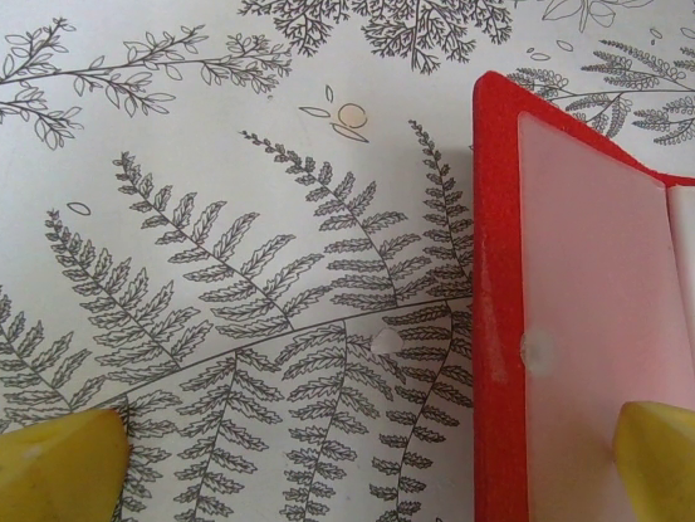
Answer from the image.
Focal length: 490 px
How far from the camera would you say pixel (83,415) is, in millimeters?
89 millimeters.
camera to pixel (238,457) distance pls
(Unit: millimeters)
101 millimeters.
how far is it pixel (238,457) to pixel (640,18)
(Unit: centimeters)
17.4 centimeters.
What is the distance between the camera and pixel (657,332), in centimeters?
11.0 centimeters.
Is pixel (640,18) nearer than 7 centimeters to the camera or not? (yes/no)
No.
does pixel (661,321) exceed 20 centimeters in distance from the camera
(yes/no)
No.
